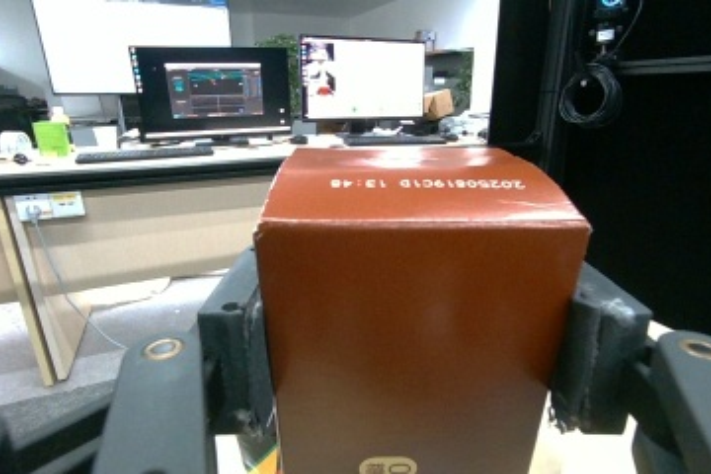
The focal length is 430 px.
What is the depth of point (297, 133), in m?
1.918
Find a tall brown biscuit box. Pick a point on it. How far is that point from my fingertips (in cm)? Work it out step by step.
Where the fingertips would meet: pixel (402, 266), depth ≈ 11.4 cm
Tall brown biscuit box: pixel (421, 241), depth ≈ 6.6 cm
Forward = object depth − fingertip depth = 6.6 − 11.4 = -4.8 cm
Right of the fingertips ≈ -0.1 cm
Down from the fingertips ≈ -0.7 cm
Distance = √(forward² + right² + down²) = √((-4.8)² + (-0.1)² + (-0.7)²) = 4.9 cm
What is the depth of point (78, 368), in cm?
155.1
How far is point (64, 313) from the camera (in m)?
1.559
